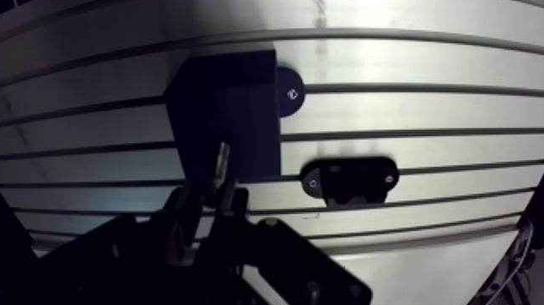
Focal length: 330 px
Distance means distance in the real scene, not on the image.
[INFO] distance from the point at (404, 116) to the point at (379, 53): 70 mm.
[INFO] the point at (532, 128) depth value: 298 mm.
[INFO] farther one between the point at (327, 123) and the point at (70, 192): The point at (70, 192).
[INFO] the point at (379, 53) distance from viewpoint: 254 mm.
